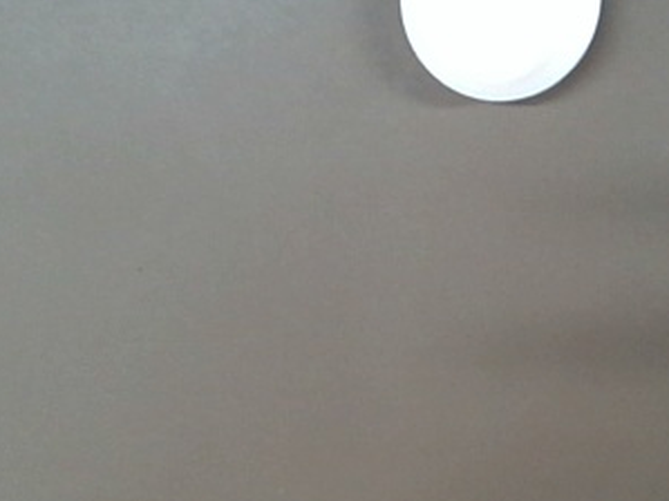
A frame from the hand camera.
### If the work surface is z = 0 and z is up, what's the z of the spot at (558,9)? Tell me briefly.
It's 0.017 m up.

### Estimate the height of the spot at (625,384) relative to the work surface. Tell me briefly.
It's 0.000 m up.

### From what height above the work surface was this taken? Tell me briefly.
It's 0.598 m up.

